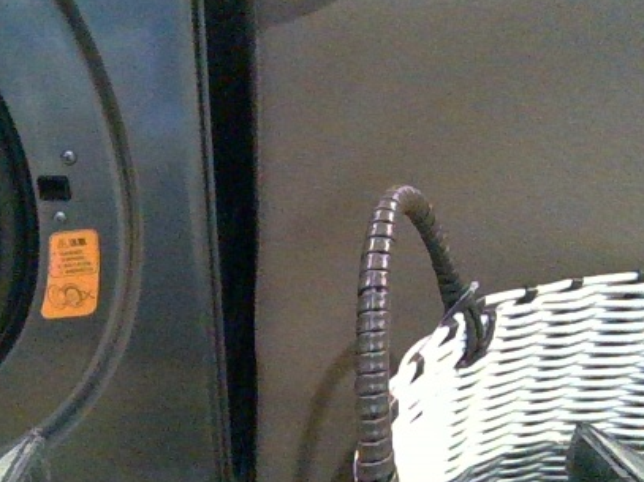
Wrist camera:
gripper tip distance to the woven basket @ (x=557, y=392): 13 inches
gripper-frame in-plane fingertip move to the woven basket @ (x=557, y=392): right by 7 inches / down by 6 inches
